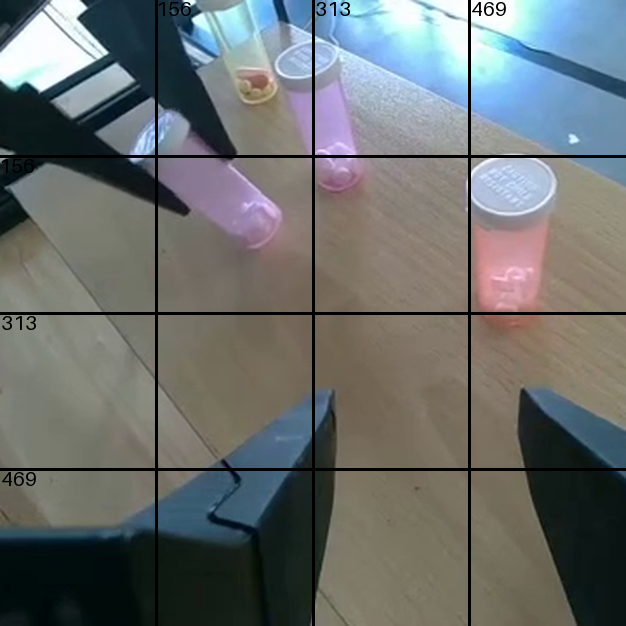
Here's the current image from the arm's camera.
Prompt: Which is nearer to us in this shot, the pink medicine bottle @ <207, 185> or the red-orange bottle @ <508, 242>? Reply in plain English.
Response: The red-orange bottle, by the look of it.

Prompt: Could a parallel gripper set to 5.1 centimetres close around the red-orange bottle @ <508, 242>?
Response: yes

